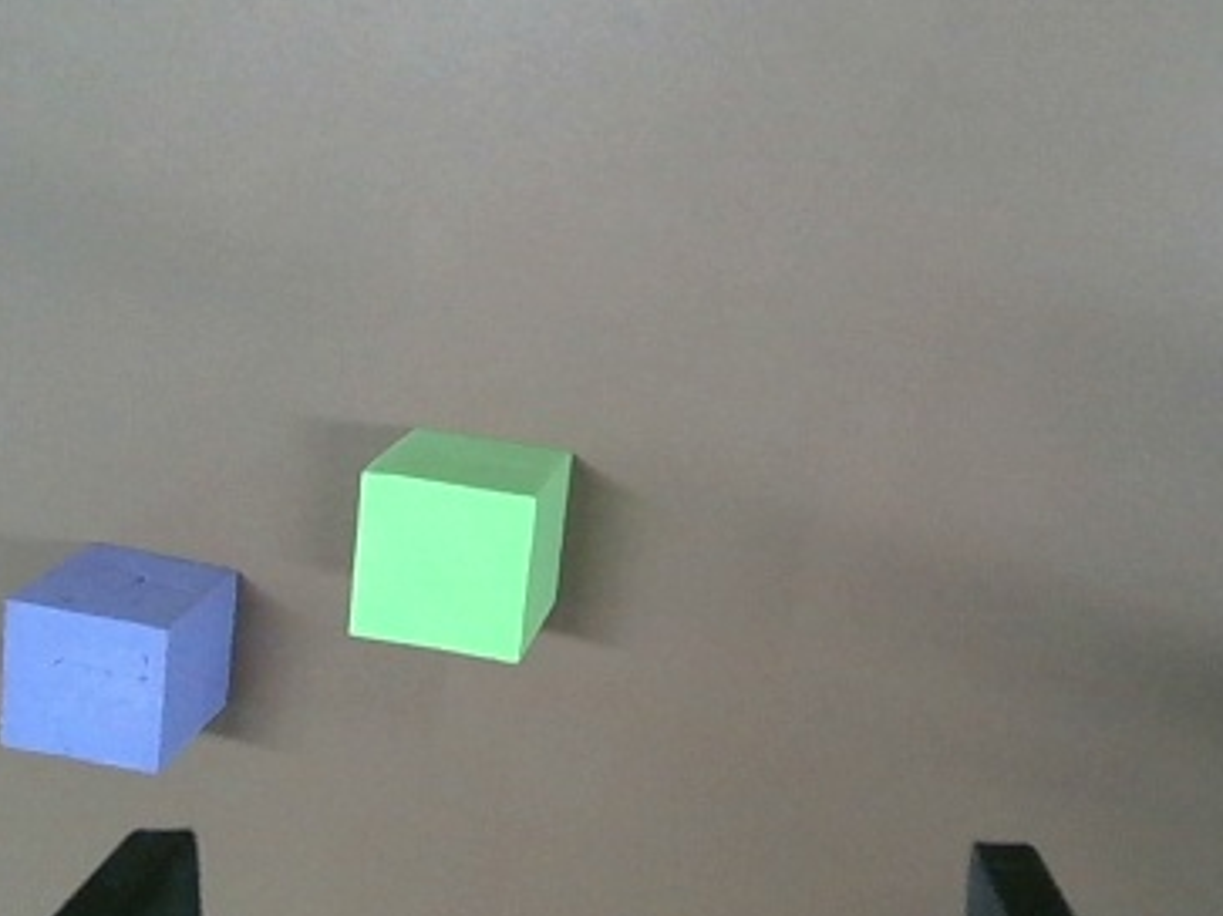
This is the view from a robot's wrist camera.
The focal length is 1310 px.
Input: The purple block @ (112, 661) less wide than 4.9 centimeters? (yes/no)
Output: no
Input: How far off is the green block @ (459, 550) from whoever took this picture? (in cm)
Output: approx. 43.7 centimeters
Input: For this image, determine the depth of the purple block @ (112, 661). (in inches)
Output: approx. 18.3 inches
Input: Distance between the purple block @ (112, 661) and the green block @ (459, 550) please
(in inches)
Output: approx. 5.5 inches
